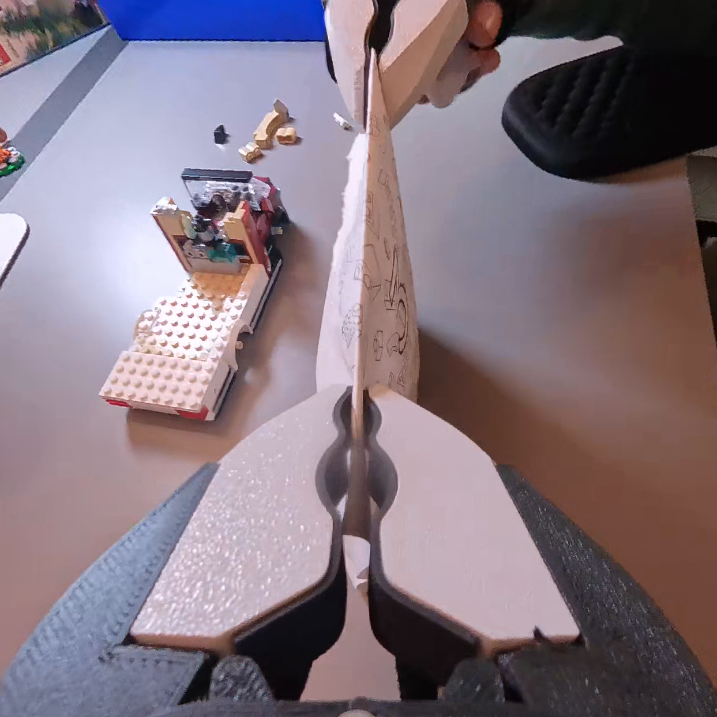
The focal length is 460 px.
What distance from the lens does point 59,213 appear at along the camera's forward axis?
422mm

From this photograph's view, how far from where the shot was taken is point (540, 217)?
0.343m

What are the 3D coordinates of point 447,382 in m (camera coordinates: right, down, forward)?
(0.053, 0.017, 0.271)

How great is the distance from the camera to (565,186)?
0.359 m

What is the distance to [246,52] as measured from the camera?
555mm

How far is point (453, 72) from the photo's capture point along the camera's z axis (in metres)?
0.240

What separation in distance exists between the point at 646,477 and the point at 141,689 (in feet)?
0.796

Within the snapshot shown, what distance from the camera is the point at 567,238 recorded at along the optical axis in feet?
1.076

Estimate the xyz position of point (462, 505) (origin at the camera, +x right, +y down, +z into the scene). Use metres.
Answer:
(0.019, 0.028, 0.082)

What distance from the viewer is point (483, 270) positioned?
320mm

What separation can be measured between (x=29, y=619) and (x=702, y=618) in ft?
1.035

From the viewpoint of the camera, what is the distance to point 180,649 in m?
0.058

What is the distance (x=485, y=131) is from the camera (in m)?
0.412

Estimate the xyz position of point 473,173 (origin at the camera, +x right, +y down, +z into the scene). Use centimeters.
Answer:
(9.0, -13.7, 38.2)
